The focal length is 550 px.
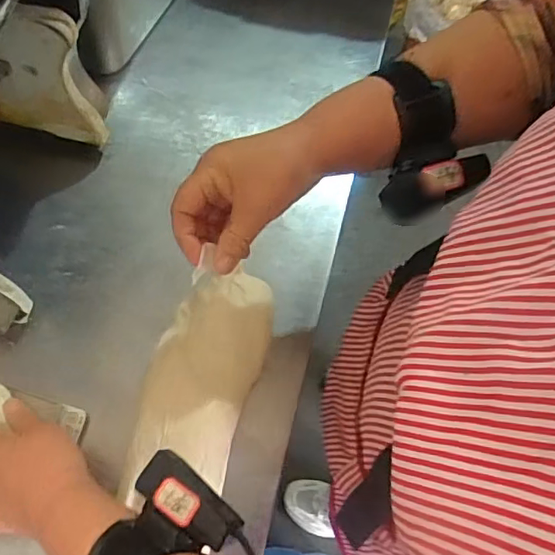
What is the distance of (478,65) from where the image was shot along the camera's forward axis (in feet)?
1.25

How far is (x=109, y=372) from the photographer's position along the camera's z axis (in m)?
0.52

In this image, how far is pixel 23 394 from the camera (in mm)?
476

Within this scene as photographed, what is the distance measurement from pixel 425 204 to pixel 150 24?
47.9 cm

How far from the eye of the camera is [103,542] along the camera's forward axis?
1.054 feet

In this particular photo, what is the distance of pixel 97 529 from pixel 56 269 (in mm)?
299

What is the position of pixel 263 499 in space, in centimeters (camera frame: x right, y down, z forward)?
(-1.6, 19.2, 47.8)

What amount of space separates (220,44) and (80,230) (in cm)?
31.9

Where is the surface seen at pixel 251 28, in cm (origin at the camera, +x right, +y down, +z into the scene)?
(-4.0, -32.6, 72.1)

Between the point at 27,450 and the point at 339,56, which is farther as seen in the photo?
the point at 339,56

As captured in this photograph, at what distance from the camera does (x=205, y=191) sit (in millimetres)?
378

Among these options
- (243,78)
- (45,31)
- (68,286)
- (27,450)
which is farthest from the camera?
(243,78)

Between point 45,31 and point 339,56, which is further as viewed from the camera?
point 339,56

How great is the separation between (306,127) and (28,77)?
1.039 feet

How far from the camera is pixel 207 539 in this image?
12.98 inches

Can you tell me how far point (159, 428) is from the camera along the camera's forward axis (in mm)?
429

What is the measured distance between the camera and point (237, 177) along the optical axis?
0.37 metres

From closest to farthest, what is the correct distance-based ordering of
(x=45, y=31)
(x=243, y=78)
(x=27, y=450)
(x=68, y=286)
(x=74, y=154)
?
(x=27, y=450) < (x=45, y=31) < (x=68, y=286) < (x=74, y=154) < (x=243, y=78)

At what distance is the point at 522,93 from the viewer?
0.39 meters

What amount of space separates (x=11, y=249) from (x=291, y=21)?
0.59 m

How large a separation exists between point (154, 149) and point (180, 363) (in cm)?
27.9

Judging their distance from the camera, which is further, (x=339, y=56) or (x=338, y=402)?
(x=339, y=56)

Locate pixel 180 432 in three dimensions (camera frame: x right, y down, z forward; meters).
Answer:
(-0.081, 0.124, 0.431)
